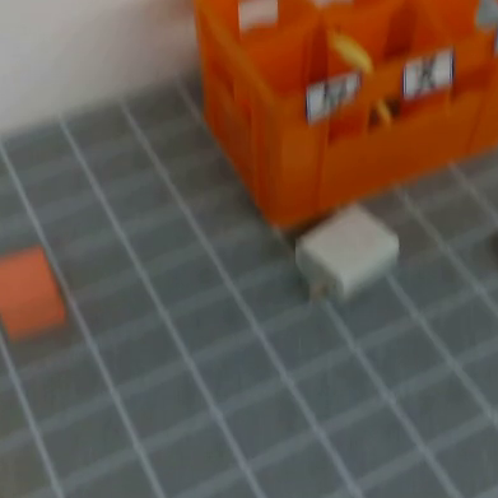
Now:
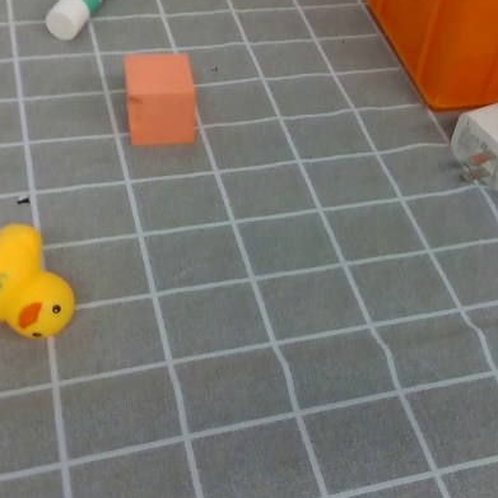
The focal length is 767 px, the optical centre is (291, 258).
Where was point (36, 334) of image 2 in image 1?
out of view
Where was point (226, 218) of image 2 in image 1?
[106, 389]
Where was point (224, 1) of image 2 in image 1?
[70, 148]
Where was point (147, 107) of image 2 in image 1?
[15, 306]
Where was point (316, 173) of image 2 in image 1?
[179, 320]
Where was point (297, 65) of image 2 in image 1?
[149, 203]
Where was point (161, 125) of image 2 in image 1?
[32, 313]
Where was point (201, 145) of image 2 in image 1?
[73, 317]
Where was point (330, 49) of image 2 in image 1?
[177, 180]
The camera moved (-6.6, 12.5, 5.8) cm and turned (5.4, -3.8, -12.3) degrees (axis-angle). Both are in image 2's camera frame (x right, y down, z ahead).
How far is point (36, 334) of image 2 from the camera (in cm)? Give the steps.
In image 1: out of view, so can't triangulate
Estimated depth ≈ 33.9 cm
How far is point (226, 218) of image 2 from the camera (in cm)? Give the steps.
In image 1: (106, 389)
Lens distortion: small
Corrected for the turn = (106, 389) rotated by (-5.4, 3.8, 12.3) degrees = (125, 424)
Parallax in y = 424 - 218 = 206 px
Pixels from centre = 424 - 258 = 166 px
Depth = (focal length · move down - pixels from centre · move ahead) / parallax = (767 · 12.5 - 166 · 5.8) / 206 = (9587.5 - 962.8) / 206 = 8624.7 / 206 = 41.9 cm
